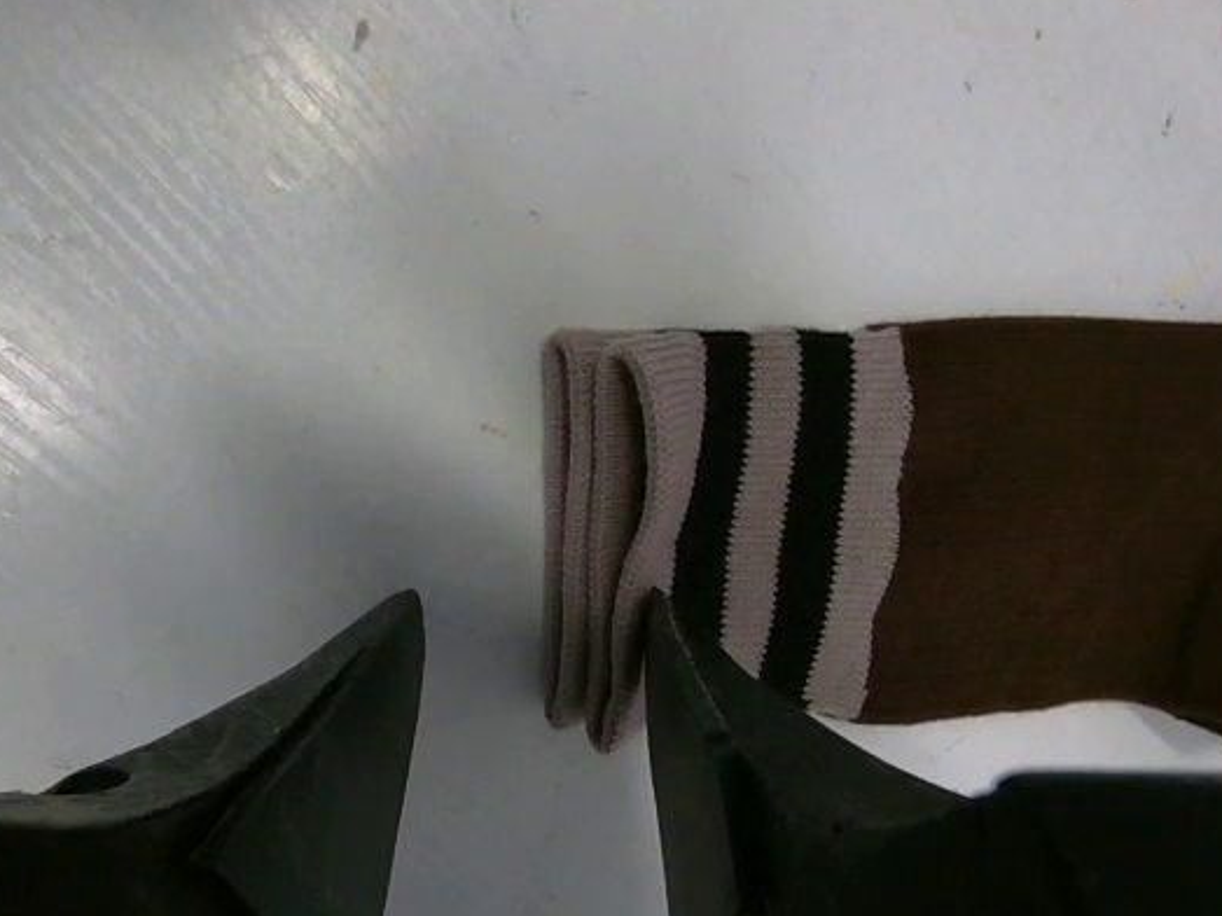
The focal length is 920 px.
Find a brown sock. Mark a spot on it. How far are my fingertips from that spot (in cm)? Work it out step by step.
Where the fingertips would meet: at (530, 621), depth ≈ 14.9 cm
Brown sock: at (942, 517), depth ≈ 17.4 cm
Ahead = object depth - fingertip depth = 17.4 - 14.9 = 2.5 cm
Right of the fingertips ≈ 7.7 cm
Down from the fingertips ≈ -1.6 cm
Total distance = sqrt(ahead^2 + right^2 + down^2) = sqrt(2.5^2 + 7.7^2 + (-1.6)^2) = 8.3 cm
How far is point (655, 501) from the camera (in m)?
0.152
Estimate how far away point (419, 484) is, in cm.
14.9
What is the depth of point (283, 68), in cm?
13.1
